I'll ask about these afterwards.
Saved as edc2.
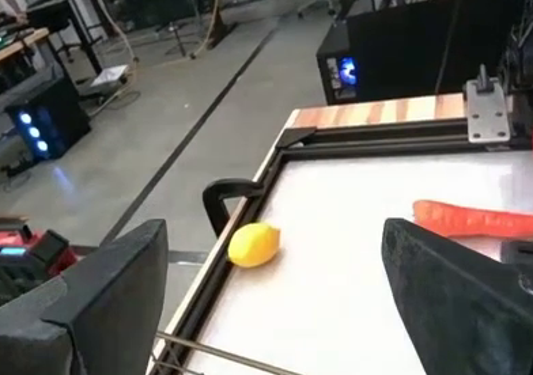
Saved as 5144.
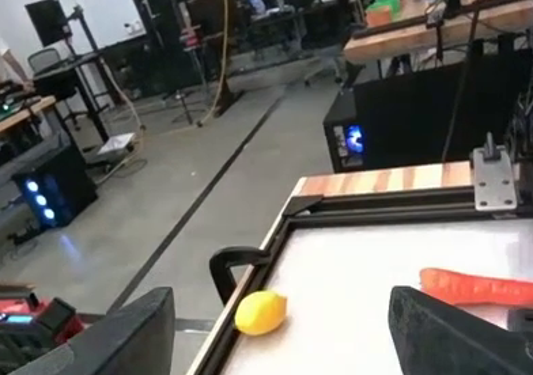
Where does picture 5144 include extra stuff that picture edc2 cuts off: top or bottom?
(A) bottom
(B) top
(B) top
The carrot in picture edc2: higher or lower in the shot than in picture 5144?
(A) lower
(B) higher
(B) higher
